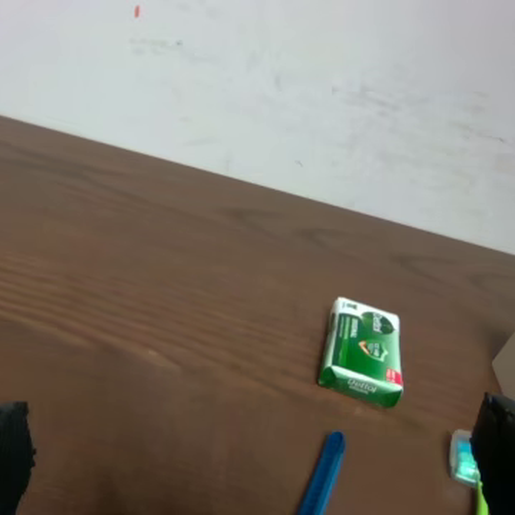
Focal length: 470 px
The green packet at x=359, y=369 lies to the gripper's right.
The forward offset of the green packet at x=359, y=369 from the gripper's fingertips along the tool axis is 190 mm.
